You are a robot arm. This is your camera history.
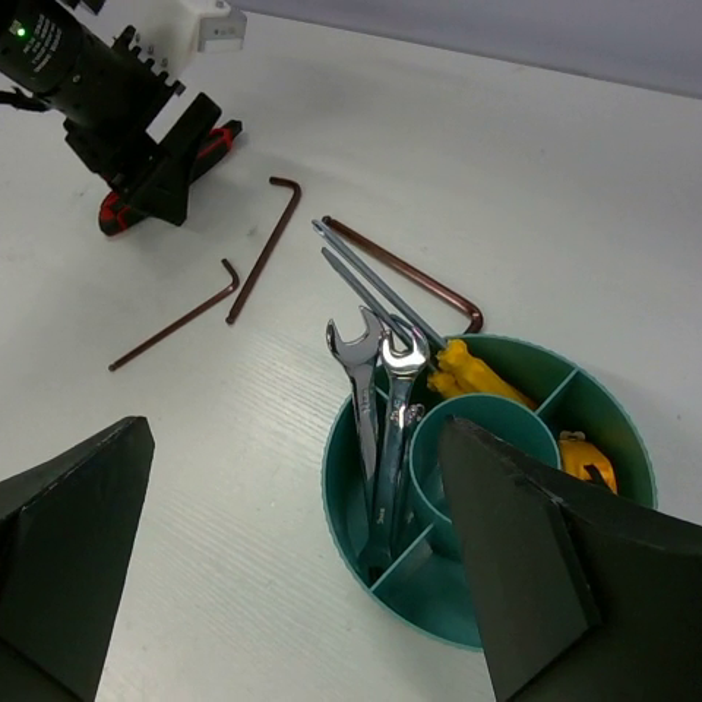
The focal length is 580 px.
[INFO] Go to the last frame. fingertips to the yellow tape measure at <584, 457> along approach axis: 58mm.
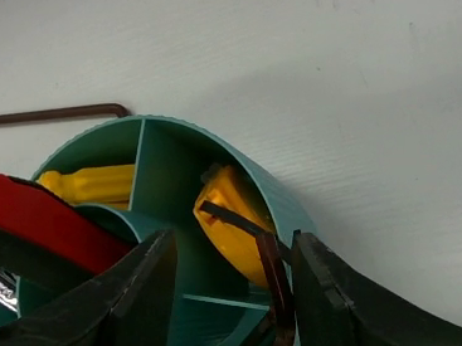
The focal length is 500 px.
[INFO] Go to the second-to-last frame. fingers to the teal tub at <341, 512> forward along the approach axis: 49mm.
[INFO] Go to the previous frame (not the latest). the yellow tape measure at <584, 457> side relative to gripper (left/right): Right.
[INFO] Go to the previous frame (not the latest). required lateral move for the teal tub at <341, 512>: Right.
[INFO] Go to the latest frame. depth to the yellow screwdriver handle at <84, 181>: 232mm.
